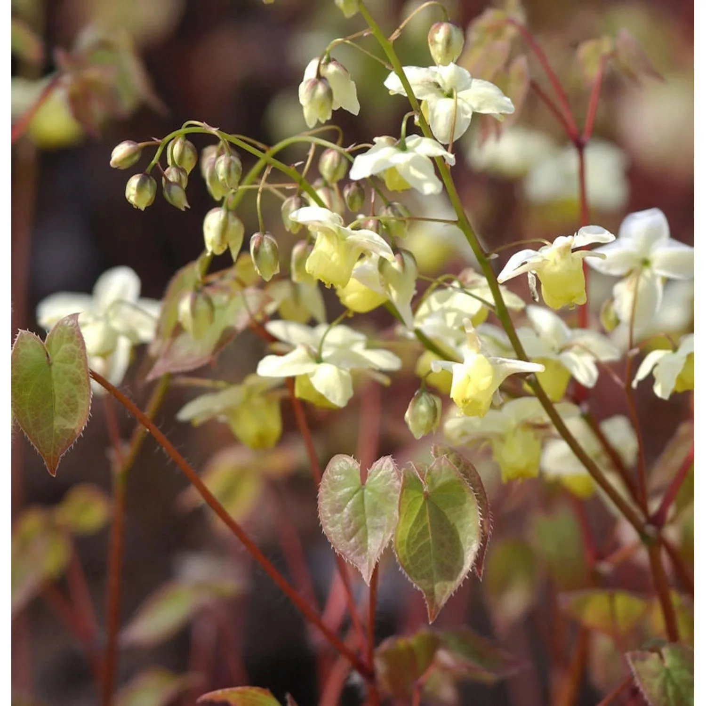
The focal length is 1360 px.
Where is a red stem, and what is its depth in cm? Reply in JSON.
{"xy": [234, 526], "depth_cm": 23.2}
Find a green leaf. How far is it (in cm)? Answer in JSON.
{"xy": [437, 531], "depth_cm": 20.8}
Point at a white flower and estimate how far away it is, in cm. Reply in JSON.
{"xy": [323, 361], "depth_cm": 23.7}
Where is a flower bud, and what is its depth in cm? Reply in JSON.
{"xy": [316, 101], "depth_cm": 21.2}
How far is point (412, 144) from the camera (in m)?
0.213
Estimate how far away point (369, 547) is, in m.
0.205
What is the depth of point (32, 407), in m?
0.213
